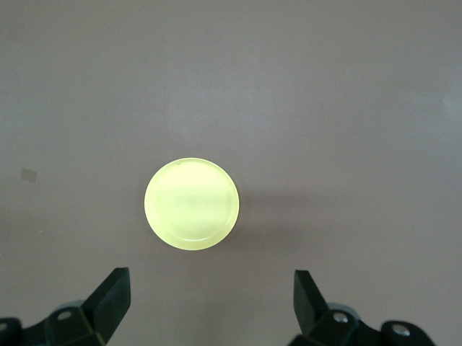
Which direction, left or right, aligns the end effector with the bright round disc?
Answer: Left.
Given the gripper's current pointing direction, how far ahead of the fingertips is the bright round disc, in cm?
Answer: 39.8 cm.
